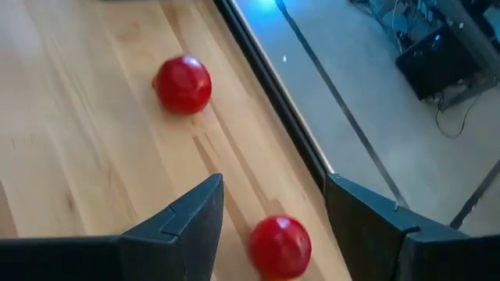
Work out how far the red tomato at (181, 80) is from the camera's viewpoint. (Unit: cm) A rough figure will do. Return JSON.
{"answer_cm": 28}

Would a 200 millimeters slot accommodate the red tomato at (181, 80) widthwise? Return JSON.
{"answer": true}

